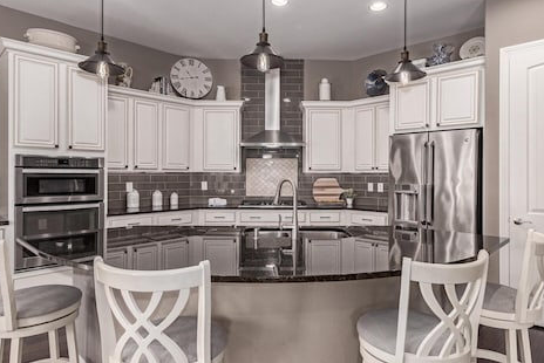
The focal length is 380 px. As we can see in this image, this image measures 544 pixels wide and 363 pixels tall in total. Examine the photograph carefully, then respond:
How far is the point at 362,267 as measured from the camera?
1600mm

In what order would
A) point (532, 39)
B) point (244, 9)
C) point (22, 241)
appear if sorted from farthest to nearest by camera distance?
point (244, 9)
point (532, 39)
point (22, 241)

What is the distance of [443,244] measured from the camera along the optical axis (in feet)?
6.88

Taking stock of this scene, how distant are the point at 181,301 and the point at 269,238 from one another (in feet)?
3.50

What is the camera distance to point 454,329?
1.45m

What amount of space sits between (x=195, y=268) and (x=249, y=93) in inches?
170

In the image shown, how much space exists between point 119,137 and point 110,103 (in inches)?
15.5

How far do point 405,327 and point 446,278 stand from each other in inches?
9.5

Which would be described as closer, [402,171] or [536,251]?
[536,251]

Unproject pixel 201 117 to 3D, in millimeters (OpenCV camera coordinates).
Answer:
(-955, -868, 5047)

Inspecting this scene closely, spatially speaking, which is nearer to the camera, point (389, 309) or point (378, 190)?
point (389, 309)

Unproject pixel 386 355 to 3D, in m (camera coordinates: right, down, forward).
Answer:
(0.45, 0.68, 1.51)

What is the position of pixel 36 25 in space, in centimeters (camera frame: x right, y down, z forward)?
(-246, -164, 388)

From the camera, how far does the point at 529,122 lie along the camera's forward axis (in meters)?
3.19

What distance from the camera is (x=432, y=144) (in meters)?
3.81

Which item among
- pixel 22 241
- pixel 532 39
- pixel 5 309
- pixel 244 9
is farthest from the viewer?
pixel 244 9

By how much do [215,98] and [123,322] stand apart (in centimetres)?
433

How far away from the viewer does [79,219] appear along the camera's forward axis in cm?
371

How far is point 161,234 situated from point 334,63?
12.9 feet

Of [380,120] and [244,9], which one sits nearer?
[244,9]

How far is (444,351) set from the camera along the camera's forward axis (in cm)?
147

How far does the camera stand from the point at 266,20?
3.94 metres

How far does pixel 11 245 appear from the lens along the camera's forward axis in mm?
3313
